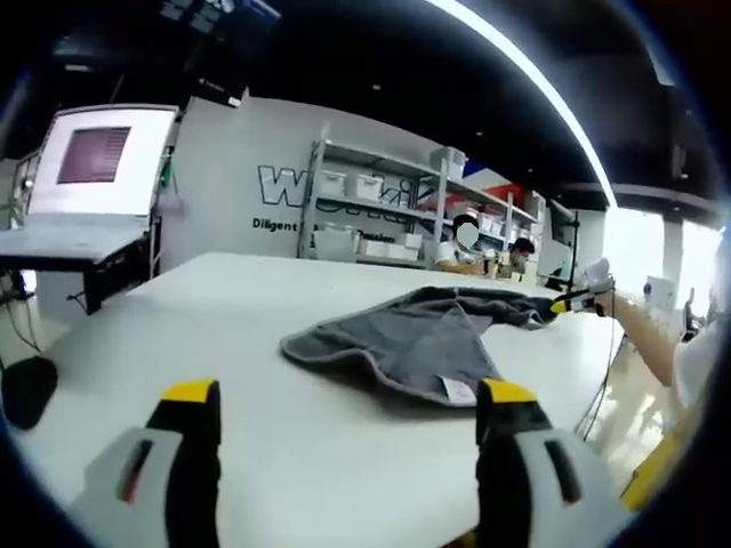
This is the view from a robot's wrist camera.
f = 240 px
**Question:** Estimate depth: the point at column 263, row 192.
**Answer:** It's 99.5 in away.

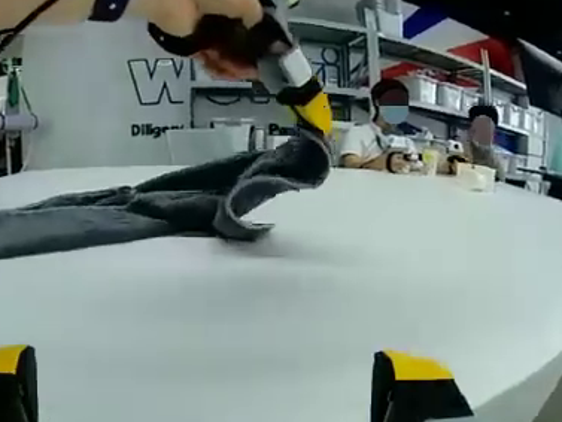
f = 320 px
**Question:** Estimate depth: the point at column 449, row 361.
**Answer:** It's 7.1 in away.

